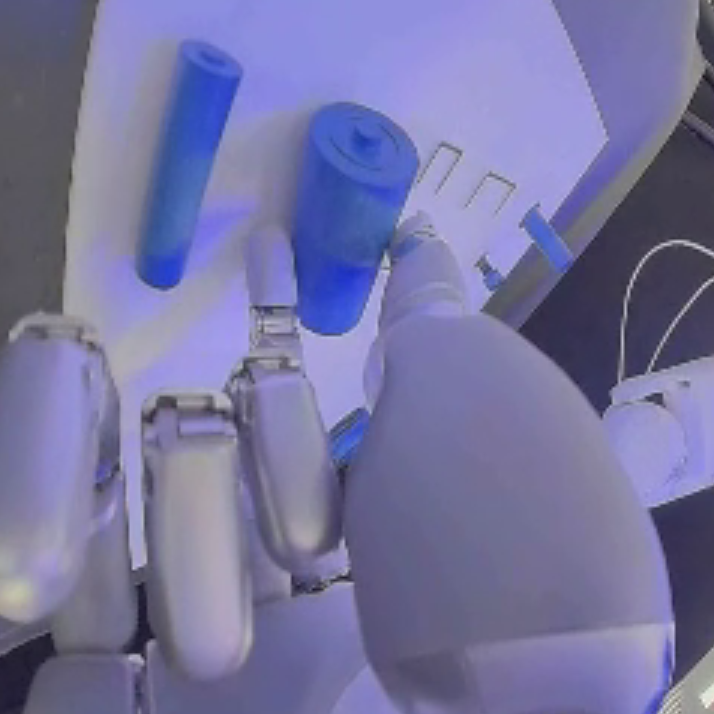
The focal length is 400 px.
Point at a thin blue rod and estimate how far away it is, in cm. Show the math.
Position in the image: (190, 163)
Opposite edges: (161, 285), (213, 45)
Size in the image = √((213 − 161)² + (285 − 45)²) = 246 px
Actual size ≈ 4.9 cm
Distance = focal length × actual size ÷ size in the image = 400 × 4.9 ÷ 246 = 8.0 cm
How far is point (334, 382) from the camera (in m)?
0.277
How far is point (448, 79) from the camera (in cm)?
13.4
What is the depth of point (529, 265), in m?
0.445
